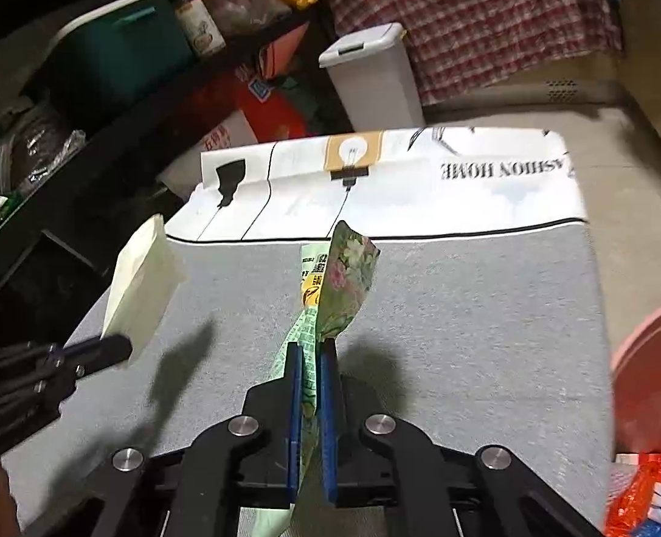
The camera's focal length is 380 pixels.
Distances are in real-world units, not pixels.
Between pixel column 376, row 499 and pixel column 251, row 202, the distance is 0.372 m.
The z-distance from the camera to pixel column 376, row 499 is 0.067 m.
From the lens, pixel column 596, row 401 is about 0.133 m away.
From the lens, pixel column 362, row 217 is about 0.315 m away.
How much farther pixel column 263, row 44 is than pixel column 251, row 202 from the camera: 0.266 m.
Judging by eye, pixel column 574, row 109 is 0.862 m from the camera.
